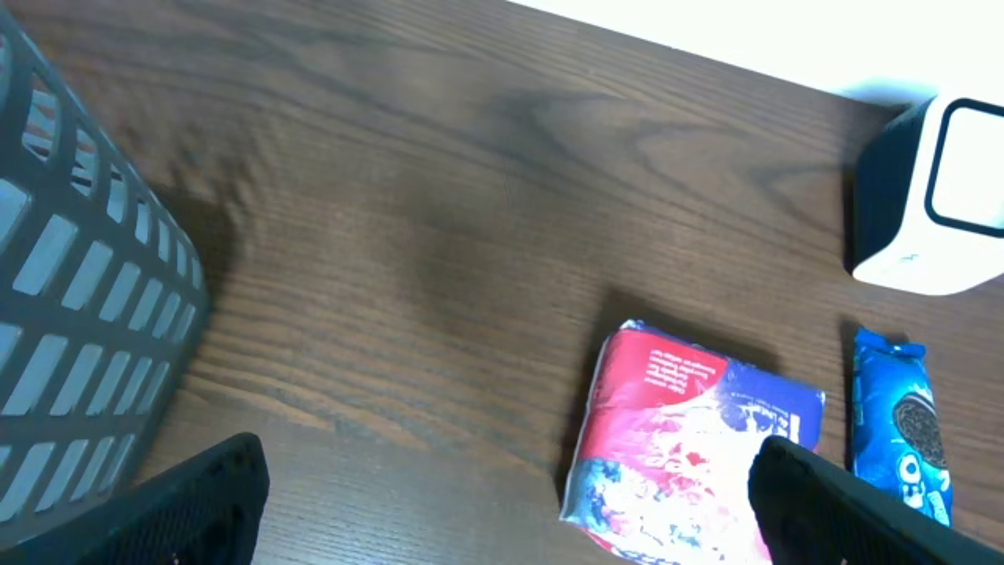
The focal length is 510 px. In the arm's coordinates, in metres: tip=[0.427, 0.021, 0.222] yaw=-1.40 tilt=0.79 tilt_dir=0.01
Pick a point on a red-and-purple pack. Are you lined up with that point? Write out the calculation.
Red-and-purple pack: pixel (687, 408)
Where the gripper would land, going straight down: (445, 455)
Error right in the image ~ 0.129 m
Error up in the image ~ 0.025 m
Image right, in the arm's axes = (cos(yaw), sin(yaw)) = (cos(-1.40), sin(-1.40)) = (0.170, -0.985)
Image up, in the arm's axes = (-sin(yaw), cos(yaw)) = (0.985, 0.170)
Move = error right * image right + error up * image up = 0.129 * (0.170, -0.985) + 0.025 * (0.985, 0.170) = (0.047, -0.123) m
Goal = tip + move = (0.427, 0.021) + (0.047, -0.123) = (0.474, -0.102) m
Length of the move = sqrt(0.047**2 + (-0.123)**2) = 0.132 m
Lined up (within 0.02 m)? 0.132 >= 0.02, so no
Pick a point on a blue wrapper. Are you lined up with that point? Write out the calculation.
Blue wrapper: pixel (901, 463)
Where the gripper would land, going straight down: (445, 455)
Error right in the image ~ 0.286 m
Error up in the image ~ -0.005 m
Image right, in the arm's axes = (cos(yaw), sin(yaw)) = (cos(-1.40), sin(-1.40)) = (0.170, -0.985)
Image up, in the arm's axes = (-sin(yaw), cos(yaw)) = (0.985, 0.170)
Move = error right * image right + error up * image up = 0.286 * (0.170, -0.985) + (-0.005) * (0.985, 0.170) = (0.044, -0.283) m
Goal = tip + move = (0.427, 0.021) + (0.044, -0.283) = (0.471, -0.262) m
Length of the move = sqrt(0.044**2 + (-0.283)**2) = 0.286 m
Lined up (within 0.02 m)? 0.286 >= 0.02, so no
